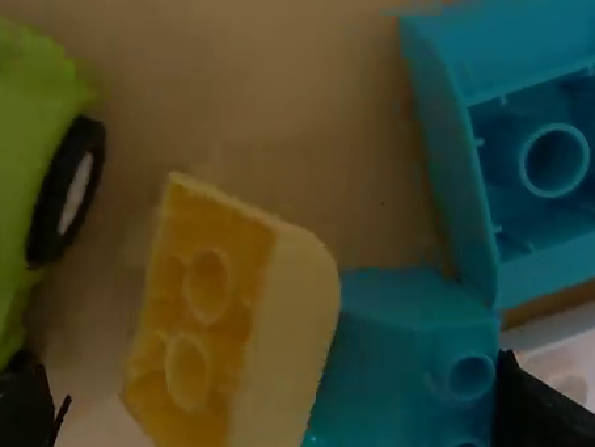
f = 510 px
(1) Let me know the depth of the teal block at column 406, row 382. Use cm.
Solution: around 9 centimetres
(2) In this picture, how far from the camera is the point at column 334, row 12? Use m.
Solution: around 0.10 metres
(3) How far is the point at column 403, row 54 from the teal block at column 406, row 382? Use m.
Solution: around 0.06 metres
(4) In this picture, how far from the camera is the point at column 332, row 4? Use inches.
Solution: around 4 inches
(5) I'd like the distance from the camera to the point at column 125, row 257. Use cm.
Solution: around 11 centimetres
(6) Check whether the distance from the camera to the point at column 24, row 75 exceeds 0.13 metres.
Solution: no
